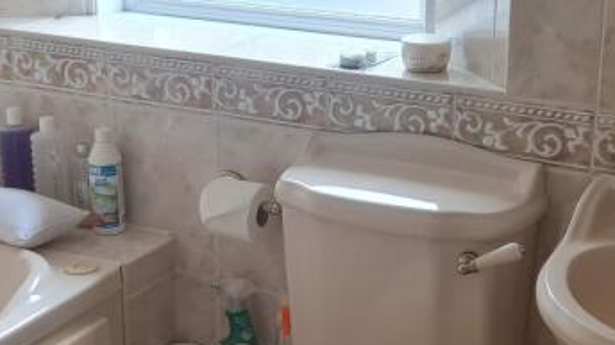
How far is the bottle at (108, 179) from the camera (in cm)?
275.3
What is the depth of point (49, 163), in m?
2.792
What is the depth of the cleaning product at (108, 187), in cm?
275.3
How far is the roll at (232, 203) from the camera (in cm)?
255.9
